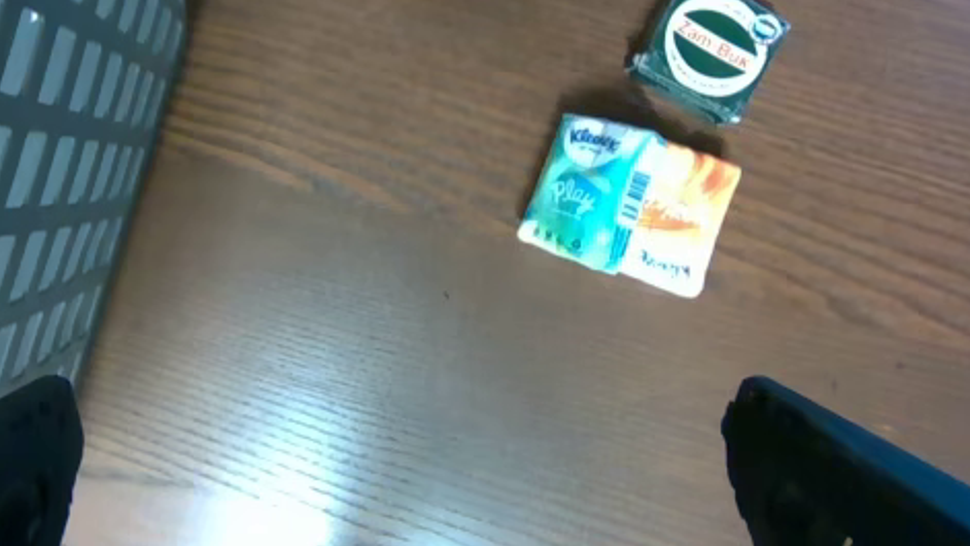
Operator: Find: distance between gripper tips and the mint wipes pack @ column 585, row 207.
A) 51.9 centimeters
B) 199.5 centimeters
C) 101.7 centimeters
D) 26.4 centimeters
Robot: D
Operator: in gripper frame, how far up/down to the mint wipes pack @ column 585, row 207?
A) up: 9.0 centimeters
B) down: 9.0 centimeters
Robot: B
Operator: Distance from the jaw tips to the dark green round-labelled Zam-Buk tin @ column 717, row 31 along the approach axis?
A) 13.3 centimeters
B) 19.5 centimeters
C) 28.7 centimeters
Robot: C
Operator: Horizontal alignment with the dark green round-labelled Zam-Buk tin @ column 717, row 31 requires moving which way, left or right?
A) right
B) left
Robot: A
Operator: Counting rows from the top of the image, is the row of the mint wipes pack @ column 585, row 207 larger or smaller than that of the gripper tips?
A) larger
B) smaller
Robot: B
